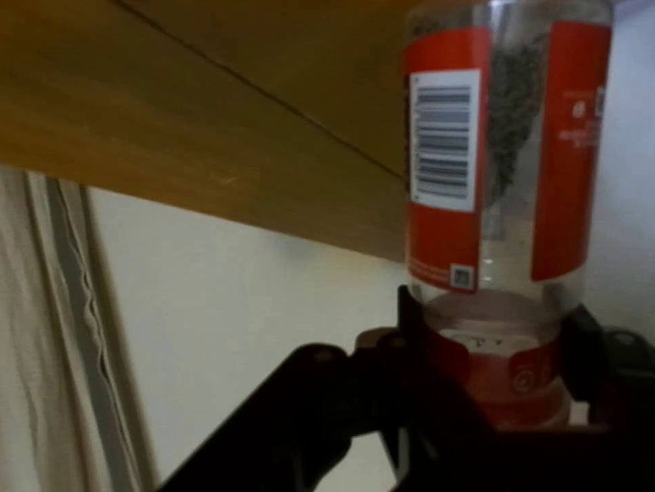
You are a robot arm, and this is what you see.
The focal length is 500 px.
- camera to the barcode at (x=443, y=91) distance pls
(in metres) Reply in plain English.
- The barcode at (x=443, y=91) has a depth from the camera of 0.12 metres.
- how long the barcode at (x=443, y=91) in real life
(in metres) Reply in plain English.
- The estimated length of the barcode at (x=443, y=91) is 0.03 metres.
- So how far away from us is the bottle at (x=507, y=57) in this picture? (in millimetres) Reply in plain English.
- The z-distance from the camera to the bottle at (x=507, y=57) is 111 millimetres.
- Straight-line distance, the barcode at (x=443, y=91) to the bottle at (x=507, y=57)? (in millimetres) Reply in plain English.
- The Euclidean distance from the barcode at (x=443, y=91) to the bottle at (x=507, y=57) measures 16 millimetres.
